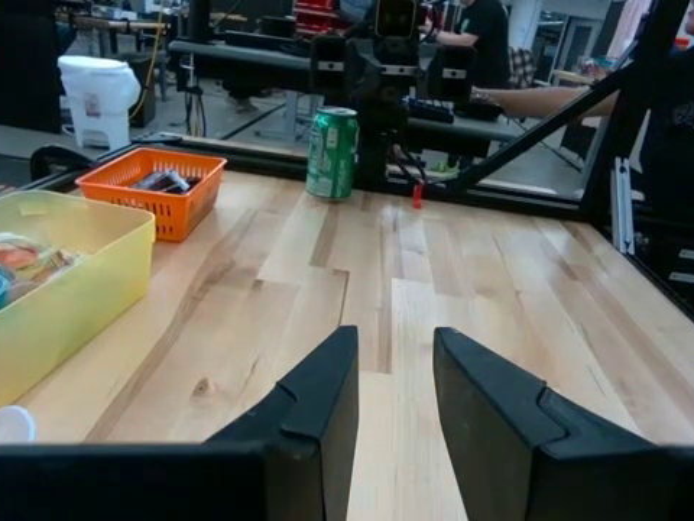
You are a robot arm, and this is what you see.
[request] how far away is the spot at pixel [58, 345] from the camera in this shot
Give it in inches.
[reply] About 12.0 in.
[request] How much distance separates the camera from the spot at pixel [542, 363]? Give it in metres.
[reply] About 0.382 m.
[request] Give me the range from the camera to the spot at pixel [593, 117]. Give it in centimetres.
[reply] About 77.2 cm.
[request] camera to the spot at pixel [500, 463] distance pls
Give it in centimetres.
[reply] About 6.9 cm.
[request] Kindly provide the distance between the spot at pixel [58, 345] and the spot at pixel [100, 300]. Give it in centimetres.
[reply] About 4.4 cm.
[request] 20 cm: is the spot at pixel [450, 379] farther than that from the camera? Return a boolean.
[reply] False
